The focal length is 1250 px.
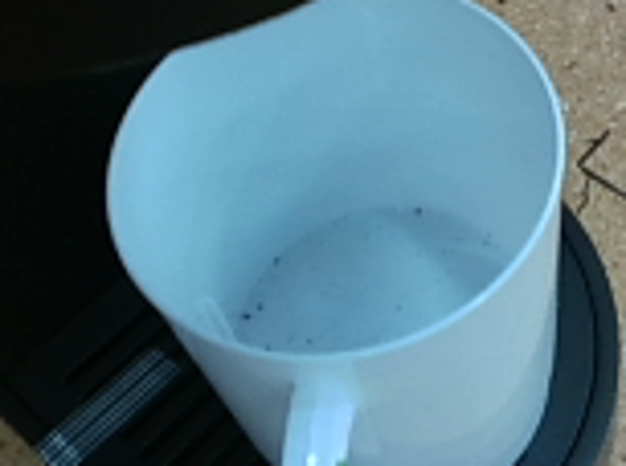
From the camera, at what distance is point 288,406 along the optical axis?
7.68 inches

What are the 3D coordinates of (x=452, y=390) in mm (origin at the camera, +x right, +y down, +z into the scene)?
(22, 25, 198)

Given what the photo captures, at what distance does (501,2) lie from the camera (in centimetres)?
35.1

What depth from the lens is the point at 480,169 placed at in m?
0.246

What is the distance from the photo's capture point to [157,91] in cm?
21.2

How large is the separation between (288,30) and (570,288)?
8.9 cm

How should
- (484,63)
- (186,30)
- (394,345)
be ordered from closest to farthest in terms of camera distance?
(186,30)
(394,345)
(484,63)

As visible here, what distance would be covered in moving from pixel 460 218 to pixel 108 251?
7.8 centimetres

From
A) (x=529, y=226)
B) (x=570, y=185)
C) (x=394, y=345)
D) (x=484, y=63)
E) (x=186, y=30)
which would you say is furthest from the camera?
(x=570, y=185)

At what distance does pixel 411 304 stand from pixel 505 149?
4.4cm

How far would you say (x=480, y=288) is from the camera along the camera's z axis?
258 millimetres

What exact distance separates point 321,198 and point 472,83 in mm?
52

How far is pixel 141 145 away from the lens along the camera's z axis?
21.1 centimetres

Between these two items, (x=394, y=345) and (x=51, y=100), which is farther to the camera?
(x=51, y=100)

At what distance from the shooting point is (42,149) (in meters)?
0.251

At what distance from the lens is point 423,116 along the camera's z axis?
242 mm

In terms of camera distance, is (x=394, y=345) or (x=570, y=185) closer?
(x=394, y=345)

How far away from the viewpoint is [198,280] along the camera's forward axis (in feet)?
0.788

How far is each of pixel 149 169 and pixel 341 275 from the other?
0.064 metres

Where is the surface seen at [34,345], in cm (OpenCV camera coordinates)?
(-6.0, 2.4, 28.2)

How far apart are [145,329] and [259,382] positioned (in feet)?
0.315

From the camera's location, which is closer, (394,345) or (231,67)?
(394,345)

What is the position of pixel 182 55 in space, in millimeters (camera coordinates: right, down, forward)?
(-22, -30, 213)
